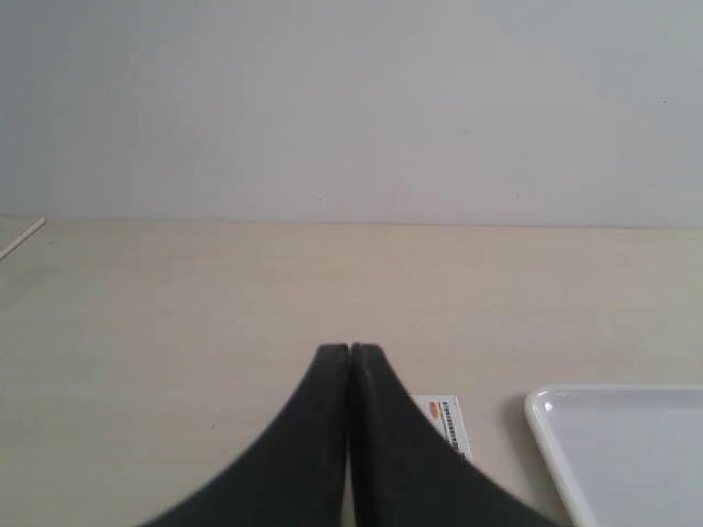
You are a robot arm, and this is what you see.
camera-nearest of the tray at (548, 422) and point (397, 42) ... the tray at (548, 422)
the medicine box at (447, 422) depth from viewpoint ... 15in
point (25, 350) range from camera ... 18in
point (127, 277) depth ... 22in
camera depth of point (445, 277) ... 23in
point (445, 277)–the medicine box at (447, 422) distance ... 8in
d(point (327, 42), the tray at (548, 422)) ... 16in
lens-to-point (606, 215) distance ... 27in
